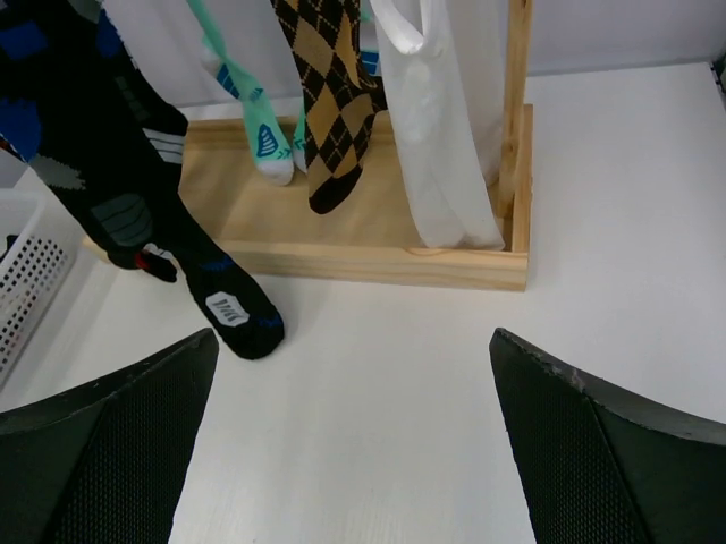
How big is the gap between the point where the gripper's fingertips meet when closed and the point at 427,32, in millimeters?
180

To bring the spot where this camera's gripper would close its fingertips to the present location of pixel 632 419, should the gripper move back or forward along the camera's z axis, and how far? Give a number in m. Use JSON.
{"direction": "back", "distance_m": 0.073}

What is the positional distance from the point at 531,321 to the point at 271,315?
27.1 centimetres

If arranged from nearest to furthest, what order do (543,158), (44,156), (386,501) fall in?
(44,156), (386,501), (543,158)

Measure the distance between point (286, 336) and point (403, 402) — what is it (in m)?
0.15

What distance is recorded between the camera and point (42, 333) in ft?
1.94

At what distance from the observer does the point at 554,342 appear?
43.4cm

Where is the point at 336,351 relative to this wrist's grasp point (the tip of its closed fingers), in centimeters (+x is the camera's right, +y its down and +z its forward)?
(-2.5, 6.2, 33.3)

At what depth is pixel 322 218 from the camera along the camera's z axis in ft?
1.91

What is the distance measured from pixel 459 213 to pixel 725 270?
0.28 m

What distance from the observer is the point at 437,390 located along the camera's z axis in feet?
1.43

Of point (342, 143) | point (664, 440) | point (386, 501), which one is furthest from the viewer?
point (342, 143)

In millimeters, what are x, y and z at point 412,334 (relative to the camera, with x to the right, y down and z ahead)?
(52, 63, 472)

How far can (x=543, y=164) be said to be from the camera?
554mm

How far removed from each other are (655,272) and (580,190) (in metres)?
0.13

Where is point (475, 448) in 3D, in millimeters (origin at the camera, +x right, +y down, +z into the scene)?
(102, 156, 400)

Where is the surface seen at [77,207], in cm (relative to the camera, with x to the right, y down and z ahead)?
(-21.4, -5.1, 33.0)

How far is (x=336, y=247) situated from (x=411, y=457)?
22.8 centimetres

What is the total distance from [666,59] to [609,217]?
29.8 centimetres

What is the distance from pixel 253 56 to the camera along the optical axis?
0.72 metres

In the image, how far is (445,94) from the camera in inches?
11.07

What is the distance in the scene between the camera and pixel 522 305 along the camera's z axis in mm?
462

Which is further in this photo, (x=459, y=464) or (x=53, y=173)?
(x=459, y=464)

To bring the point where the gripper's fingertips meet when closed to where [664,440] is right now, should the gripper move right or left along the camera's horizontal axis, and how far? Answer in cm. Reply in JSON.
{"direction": "right", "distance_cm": 4.8}

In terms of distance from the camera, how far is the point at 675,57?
1.986 feet

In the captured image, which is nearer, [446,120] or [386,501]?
[446,120]

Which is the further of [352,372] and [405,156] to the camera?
[352,372]
